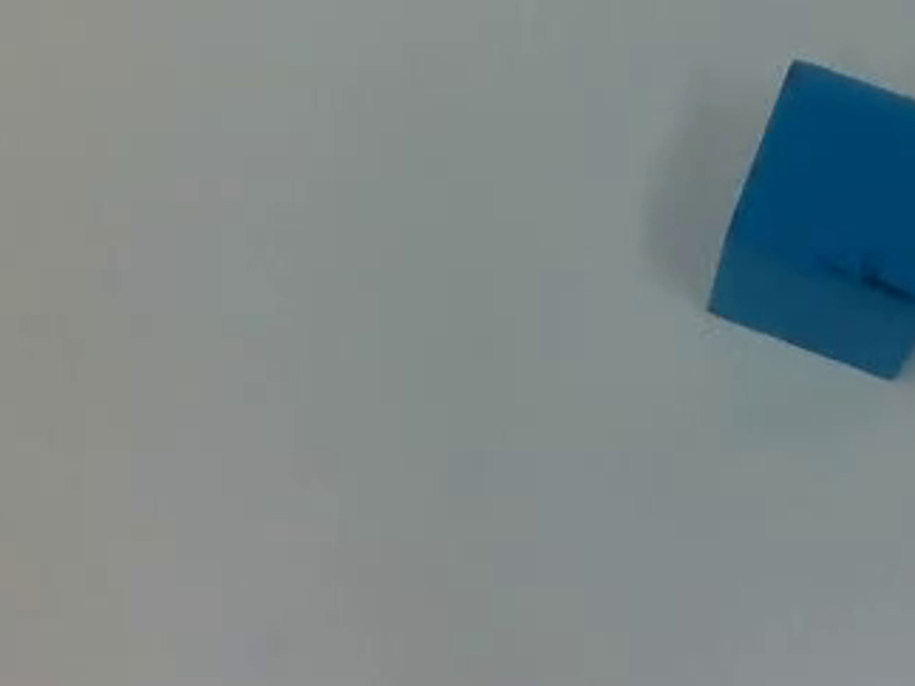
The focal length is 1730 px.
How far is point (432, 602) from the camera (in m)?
0.392
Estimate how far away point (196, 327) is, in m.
0.410
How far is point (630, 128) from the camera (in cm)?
43.8
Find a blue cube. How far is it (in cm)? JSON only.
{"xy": [859, 194], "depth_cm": 38.2}
